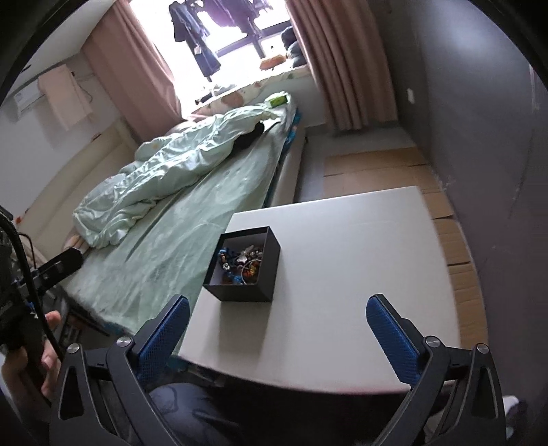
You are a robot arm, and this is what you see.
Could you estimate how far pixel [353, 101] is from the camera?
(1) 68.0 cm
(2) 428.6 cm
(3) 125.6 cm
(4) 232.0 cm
3
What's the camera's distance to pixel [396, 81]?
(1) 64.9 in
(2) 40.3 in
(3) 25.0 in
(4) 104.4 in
2
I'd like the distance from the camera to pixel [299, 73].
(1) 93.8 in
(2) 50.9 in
2
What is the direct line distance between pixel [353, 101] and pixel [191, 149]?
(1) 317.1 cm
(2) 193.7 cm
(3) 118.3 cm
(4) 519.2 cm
3
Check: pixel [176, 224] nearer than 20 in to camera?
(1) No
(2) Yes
1
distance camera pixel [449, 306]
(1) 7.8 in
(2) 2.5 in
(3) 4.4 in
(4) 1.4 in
1
